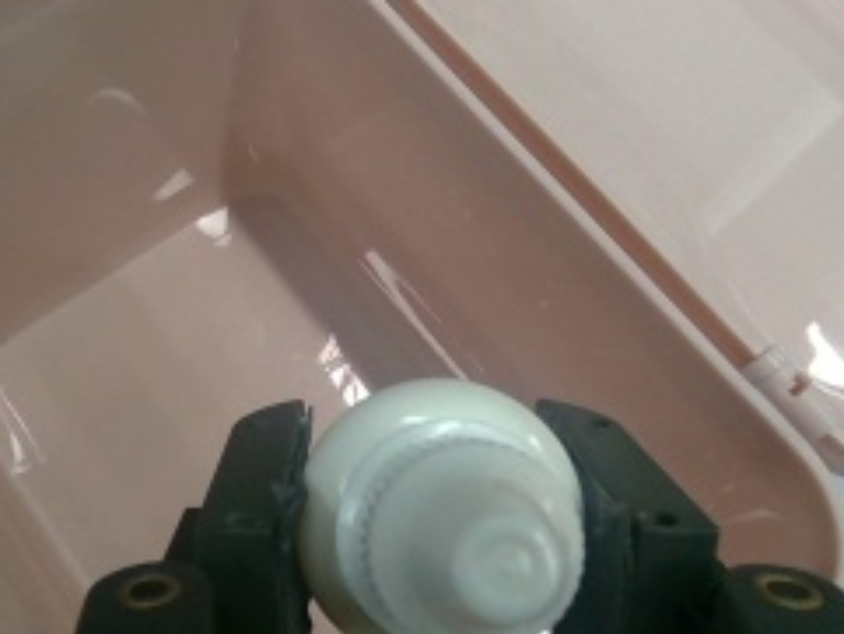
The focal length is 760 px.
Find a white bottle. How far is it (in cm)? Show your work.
Pixel: (439, 527)
Opposite edges: (302, 525), (583, 525)
Size in pixels = 583 - 302 = 281 px
Physical size ≈ 2.9 cm
Distance from the camera = focal length · physical size / size in pixels = 760 · 2.9 / 281 = 7.8 cm
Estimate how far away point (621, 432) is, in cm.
9.5
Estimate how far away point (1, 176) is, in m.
0.219
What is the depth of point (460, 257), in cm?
22.3
